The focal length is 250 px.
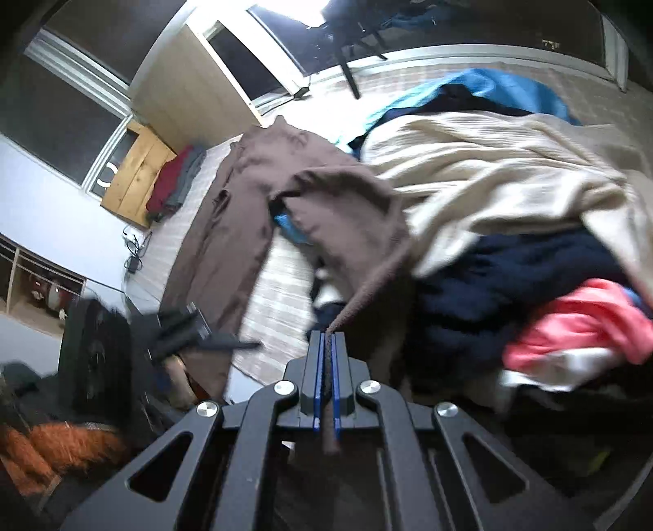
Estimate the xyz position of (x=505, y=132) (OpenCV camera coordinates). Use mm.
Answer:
(186, -145, 182)

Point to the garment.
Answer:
[351,229]

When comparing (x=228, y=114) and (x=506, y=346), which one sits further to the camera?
(x=228, y=114)

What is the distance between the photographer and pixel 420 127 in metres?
0.225

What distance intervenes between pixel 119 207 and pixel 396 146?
1.055 metres

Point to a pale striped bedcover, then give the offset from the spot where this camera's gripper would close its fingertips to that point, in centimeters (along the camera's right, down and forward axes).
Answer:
(282, 286), offset (-6.5, -1.6, 22.5)

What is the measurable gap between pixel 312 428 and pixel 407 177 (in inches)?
8.78

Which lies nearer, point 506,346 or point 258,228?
point 506,346

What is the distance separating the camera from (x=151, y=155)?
2.623 feet

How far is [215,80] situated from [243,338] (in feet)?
2.127

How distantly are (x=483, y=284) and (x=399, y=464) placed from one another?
0.145 metres

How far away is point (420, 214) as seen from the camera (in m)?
0.207

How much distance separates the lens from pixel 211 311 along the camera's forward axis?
397 millimetres

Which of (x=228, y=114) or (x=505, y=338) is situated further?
(x=228, y=114)

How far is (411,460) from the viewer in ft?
0.152

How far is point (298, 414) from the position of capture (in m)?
0.070

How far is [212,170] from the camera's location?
67.4cm

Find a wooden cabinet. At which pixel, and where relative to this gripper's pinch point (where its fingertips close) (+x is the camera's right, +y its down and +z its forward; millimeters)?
(139,180), offset (-793, -423, 662)

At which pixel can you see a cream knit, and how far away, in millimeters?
(482,180), 171 millimeters

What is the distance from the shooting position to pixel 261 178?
18.01 inches

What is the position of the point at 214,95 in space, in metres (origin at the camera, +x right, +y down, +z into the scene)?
(-0.318, -0.497, 0.526)
